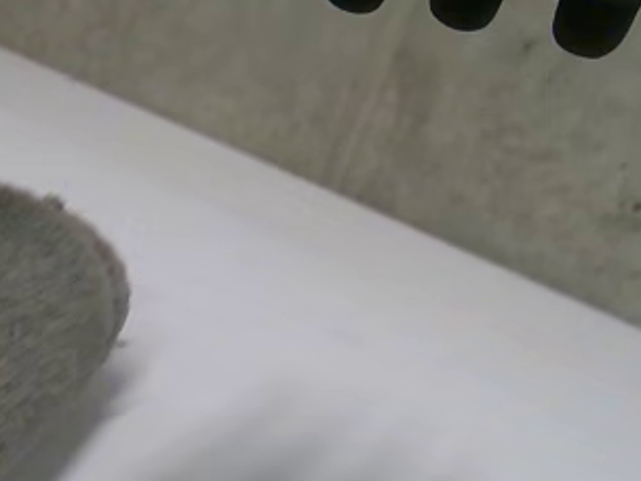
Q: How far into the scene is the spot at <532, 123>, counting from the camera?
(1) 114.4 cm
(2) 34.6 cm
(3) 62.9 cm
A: 3
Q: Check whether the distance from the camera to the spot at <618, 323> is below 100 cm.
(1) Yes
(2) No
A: 1
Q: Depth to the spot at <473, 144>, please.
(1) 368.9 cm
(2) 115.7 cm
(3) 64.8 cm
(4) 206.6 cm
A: 3
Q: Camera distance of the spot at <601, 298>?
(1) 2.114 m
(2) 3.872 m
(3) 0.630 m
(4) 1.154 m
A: 3
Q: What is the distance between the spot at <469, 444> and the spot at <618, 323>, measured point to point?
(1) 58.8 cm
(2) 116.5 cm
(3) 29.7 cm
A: 3
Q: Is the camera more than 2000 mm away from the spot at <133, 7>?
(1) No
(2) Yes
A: 1
